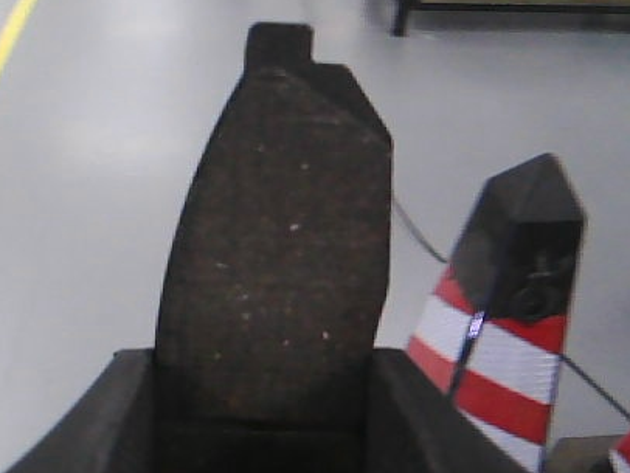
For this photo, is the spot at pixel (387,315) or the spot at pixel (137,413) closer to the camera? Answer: The spot at pixel (137,413)
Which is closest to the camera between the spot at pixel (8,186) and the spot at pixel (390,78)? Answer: The spot at pixel (8,186)
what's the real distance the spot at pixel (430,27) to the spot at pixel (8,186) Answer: 5.5 feet
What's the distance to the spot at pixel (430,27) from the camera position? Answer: 9.3 feet
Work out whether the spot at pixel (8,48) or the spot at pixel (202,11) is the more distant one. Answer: The spot at pixel (202,11)
